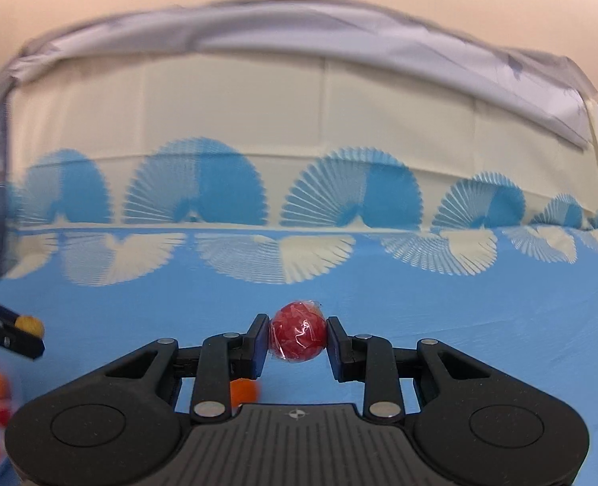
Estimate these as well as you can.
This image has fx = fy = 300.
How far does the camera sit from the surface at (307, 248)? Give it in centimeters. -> 49.6
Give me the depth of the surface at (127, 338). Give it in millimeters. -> 312
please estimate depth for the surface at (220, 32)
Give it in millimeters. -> 410
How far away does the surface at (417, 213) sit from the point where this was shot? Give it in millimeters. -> 555
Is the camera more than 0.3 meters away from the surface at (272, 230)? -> Yes
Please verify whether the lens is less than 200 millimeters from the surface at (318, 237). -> No
